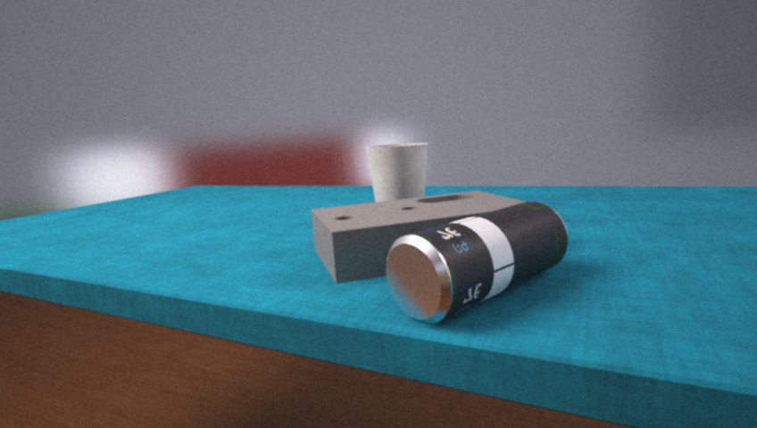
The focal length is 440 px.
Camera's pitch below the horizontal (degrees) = 11
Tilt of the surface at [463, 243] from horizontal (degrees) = 42
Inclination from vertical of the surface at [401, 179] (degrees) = 6
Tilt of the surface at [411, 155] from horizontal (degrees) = 83
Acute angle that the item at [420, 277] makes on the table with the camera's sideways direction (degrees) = 40
